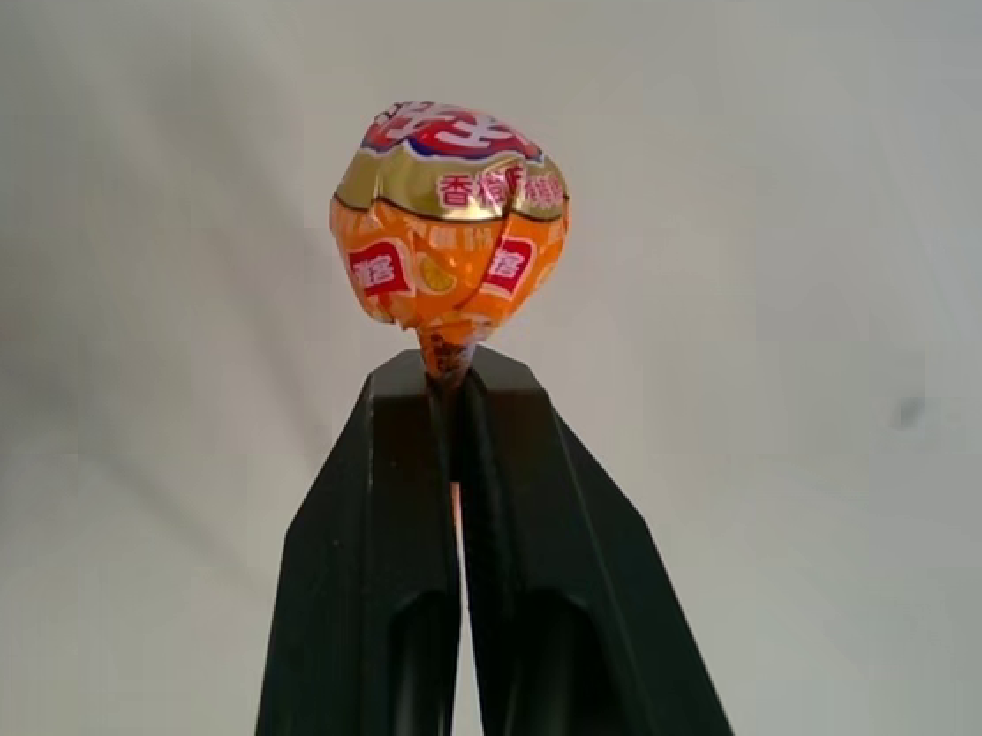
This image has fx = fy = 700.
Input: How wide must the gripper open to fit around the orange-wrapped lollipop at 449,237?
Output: approximately 2.8 centimeters
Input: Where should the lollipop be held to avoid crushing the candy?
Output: By its stick, below the candy
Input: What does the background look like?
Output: It is a plain, pale grey surface with some soft shadows and a small dark spot.
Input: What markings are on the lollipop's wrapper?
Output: It has Chinese characters, red label patches and a small picture of an orange slice.
